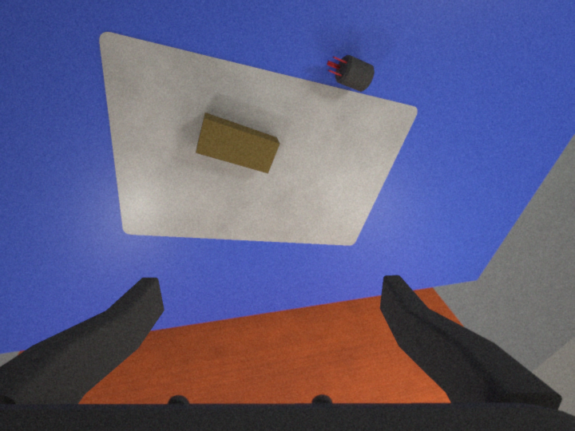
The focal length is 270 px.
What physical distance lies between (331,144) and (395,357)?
54.6 cm

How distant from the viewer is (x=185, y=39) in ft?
0.853

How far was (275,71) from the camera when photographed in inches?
11.48

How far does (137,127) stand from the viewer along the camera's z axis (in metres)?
0.295

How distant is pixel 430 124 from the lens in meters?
0.368

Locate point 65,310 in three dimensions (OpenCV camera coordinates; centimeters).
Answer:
(-35.9, 15.3, 43.1)

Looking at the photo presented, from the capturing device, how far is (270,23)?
0.873 ft

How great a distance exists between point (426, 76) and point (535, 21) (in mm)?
138

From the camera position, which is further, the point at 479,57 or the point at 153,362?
the point at 153,362

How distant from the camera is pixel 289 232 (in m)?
0.429

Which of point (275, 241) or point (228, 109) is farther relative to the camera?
point (275, 241)

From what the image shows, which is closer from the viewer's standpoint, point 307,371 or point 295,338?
point 307,371

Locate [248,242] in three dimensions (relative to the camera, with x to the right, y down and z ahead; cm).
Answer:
(-6.2, 4.3, 42.5)

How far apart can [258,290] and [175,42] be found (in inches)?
15.47

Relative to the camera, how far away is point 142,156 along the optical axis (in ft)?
1.030

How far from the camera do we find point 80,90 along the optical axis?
10.50 inches

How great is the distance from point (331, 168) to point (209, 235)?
0.670ft
